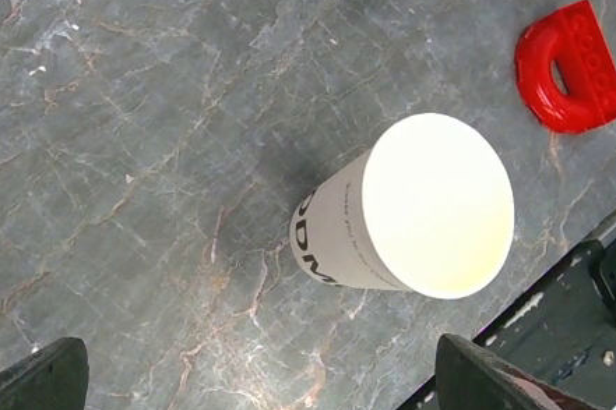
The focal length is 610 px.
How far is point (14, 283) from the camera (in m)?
0.313
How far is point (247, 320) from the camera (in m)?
0.360
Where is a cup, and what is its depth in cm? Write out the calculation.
Pixel: (405, 209)
Endpoints: (393, 289), (416, 114)
Apparent size = √((416 - 393)² + (289 - 114)²) = 177 px
True size ≈ 8.3 cm
Distance = focal length × true size / apparent size = 610 × 8.3 / 177 = 28.6 cm
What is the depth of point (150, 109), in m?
0.348
